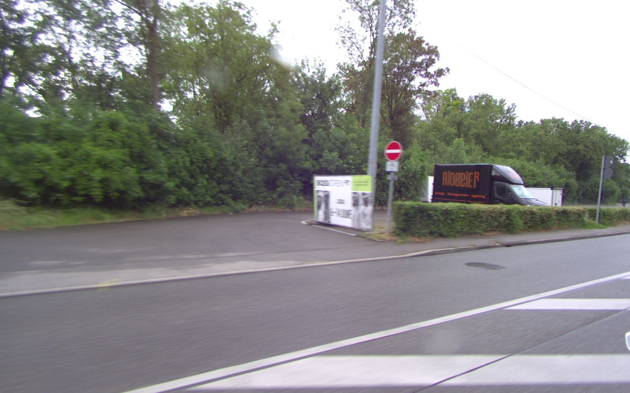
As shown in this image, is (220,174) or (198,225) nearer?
(198,225)

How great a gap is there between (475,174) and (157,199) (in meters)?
16.8

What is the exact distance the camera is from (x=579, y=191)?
79186 millimetres

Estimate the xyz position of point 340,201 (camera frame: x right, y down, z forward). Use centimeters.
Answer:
(93, 17, 1218)

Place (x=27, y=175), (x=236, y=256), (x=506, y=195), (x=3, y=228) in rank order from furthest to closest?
(x=506, y=195)
(x=27, y=175)
(x=3, y=228)
(x=236, y=256)

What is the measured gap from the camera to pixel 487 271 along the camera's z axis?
22.9 ft

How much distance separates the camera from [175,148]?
1721 centimetres

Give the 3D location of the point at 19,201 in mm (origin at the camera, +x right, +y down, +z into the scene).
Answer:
(-11186, 172, 12784)

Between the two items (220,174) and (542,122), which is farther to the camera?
(542,122)

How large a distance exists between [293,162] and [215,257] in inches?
638

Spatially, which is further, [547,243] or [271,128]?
[271,128]

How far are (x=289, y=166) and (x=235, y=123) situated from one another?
4.88 metres

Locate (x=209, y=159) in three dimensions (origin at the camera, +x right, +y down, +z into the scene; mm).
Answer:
(-5643, -1899, 18000)

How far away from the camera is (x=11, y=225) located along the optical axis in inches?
414

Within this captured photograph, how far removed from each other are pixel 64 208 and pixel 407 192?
913 inches

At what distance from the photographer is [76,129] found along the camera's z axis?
45.3 feet

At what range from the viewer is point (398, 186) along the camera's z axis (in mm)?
27596

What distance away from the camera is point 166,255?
7151mm

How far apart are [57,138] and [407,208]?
1413 cm

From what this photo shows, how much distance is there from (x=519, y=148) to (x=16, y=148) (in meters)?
64.1

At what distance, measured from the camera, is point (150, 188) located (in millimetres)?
15574

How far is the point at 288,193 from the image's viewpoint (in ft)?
73.6

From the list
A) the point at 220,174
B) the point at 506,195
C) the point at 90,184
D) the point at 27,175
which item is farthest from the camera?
the point at 220,174
